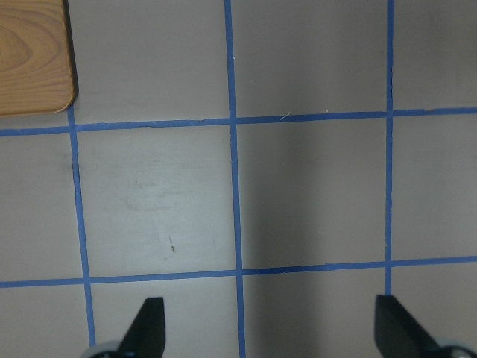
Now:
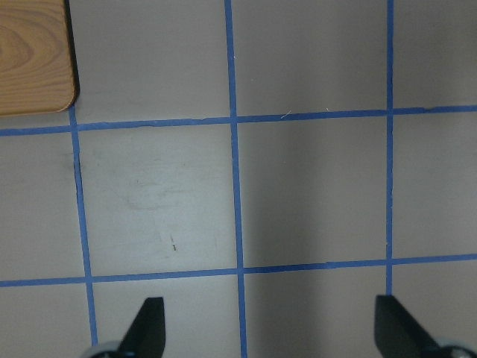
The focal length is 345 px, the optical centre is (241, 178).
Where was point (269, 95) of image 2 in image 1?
[268, 96]
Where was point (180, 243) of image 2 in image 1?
[179, 244]
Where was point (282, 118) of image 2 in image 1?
[281, 120]
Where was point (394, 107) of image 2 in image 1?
[394, 108]
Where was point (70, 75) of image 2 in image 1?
[69, 76]
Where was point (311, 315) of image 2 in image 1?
[310, 316]
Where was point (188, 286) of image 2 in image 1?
[186, 287]
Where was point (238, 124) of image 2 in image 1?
[238, 126]
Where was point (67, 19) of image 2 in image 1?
[66, 20]
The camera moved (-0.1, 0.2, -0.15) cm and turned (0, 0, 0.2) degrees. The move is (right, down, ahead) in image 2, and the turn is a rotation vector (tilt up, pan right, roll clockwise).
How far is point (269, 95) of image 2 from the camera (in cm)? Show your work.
Same point in image 1: (268, 96)
Lens distortion: small
With the camera's turn undone = (268, 96) rotated by (0, 0, -0.2) degrees = (268, 96)
Shift in x = 268 - 269 = -1 px, too small to triangulate
Depth ~ 52.3 cm
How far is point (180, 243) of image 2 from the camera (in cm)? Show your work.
Same point in image 1: (179, 244)
Lens distortion: small
With the camera's turn undone = (179, 244) rotated by (0, 0, -0.2) degrees = (179, 244)
Shift in x = 179 - 180 = -1 px, too small to triangulate
Depth ~ 54.5 cm
